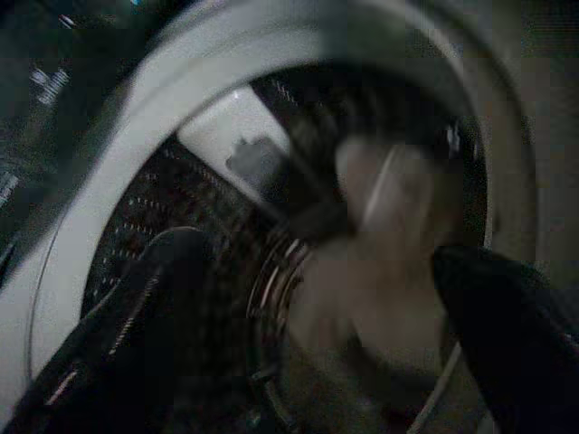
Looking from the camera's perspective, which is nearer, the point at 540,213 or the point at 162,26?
the point at 540,213

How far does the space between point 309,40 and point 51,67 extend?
19.9 cm

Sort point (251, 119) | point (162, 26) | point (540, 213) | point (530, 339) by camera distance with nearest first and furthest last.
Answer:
point (530, 339) < point (540, 213) < point (162, 26) < point (251, 119)

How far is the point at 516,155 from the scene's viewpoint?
0.17 meters

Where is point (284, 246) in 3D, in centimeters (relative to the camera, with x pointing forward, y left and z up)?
(58.6, 1.3, -4.7)

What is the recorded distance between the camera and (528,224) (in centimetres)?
15.7

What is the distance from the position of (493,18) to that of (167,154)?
1.140ft

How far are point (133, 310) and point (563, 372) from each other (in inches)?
2.92

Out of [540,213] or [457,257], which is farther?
[540,213]

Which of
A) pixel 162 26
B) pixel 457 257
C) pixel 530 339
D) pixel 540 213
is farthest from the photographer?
pixel 162 26

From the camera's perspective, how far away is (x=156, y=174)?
433mm

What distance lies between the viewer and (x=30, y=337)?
1.055 ft

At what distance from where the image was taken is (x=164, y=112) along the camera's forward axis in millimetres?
370

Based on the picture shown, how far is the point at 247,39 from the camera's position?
1.078ft

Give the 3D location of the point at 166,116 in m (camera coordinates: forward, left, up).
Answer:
(0.374, 0.129, 0.102)

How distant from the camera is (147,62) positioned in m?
0.32

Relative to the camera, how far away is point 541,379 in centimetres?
6.4

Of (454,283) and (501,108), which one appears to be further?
(501,108)

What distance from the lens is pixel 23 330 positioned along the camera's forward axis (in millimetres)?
320

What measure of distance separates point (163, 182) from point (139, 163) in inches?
1.77

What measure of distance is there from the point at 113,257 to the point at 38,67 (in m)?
0.22

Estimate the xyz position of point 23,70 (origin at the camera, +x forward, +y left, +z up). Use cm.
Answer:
(23.1, 16.9, 9.2)

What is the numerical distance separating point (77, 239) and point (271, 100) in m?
0.24
